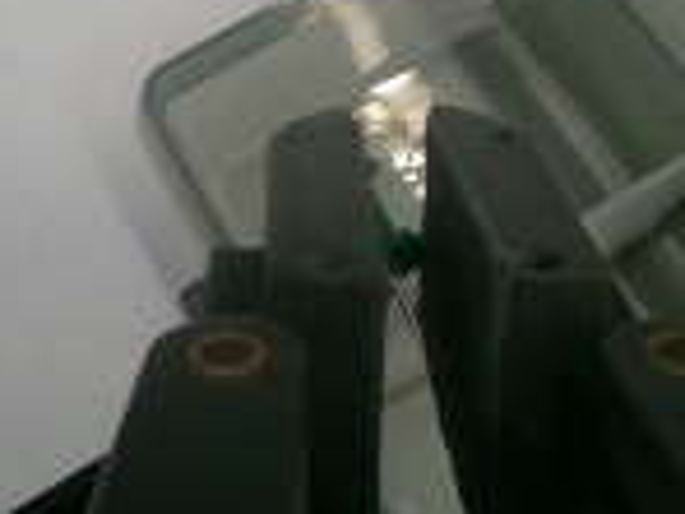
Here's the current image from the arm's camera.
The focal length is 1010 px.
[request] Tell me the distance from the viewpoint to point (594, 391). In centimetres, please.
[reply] 7.4 cm.
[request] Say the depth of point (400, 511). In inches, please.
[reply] 6.3 in.
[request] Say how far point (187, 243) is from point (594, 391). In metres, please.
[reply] 0.109 m.
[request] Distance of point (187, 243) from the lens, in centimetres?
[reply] 17.2 cm.
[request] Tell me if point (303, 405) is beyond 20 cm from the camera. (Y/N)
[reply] N.
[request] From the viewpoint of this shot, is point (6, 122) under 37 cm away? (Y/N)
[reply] Y.
